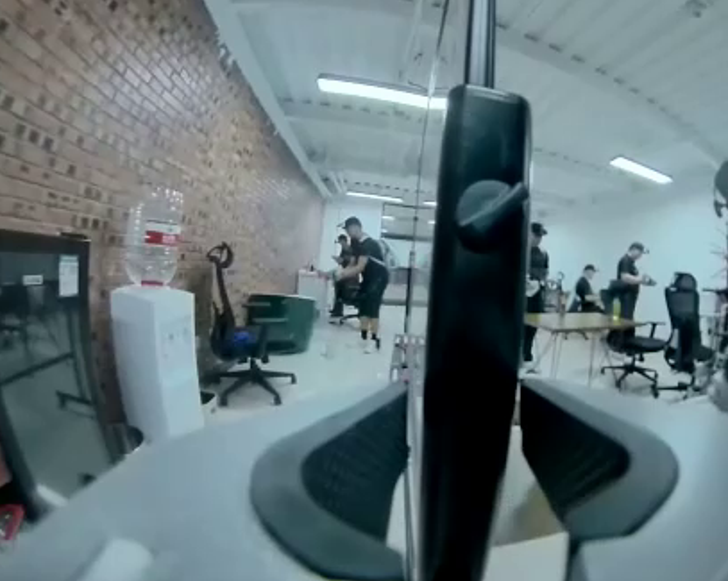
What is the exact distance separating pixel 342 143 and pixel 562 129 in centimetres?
282.0

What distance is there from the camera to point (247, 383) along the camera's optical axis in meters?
2.001

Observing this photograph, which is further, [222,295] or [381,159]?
[381,159]

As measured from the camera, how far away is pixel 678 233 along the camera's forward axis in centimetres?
175.9

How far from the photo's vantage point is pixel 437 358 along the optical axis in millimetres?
94

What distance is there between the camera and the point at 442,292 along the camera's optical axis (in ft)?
0.299

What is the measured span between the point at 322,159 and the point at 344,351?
2.824 m

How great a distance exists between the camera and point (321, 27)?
143.1 cm

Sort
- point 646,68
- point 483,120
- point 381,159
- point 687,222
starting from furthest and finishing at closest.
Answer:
point 381,159 → point 687,222 → point 646,68 → point 483,120

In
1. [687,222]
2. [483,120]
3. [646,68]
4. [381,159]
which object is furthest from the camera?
[381,159]

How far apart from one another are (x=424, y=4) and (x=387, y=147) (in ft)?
7.580

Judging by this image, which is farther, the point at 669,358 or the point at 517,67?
the point at 517,67

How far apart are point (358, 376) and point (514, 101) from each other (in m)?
2.314

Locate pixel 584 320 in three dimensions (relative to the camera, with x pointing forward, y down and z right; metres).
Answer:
(1.450, 0.265, 1.468)

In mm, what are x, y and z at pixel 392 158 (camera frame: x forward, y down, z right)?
(3664, -1935, 350)

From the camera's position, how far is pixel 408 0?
108.7 cm

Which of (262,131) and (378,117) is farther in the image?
(378,117)

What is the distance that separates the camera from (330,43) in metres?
1.592

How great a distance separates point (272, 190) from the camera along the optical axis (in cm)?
275.0

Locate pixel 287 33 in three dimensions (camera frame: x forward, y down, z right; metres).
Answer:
(1.509, -1.822, -0.708)

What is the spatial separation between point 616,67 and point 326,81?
7.055ft

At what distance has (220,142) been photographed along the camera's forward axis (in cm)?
163.4

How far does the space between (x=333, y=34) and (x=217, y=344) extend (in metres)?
2.265
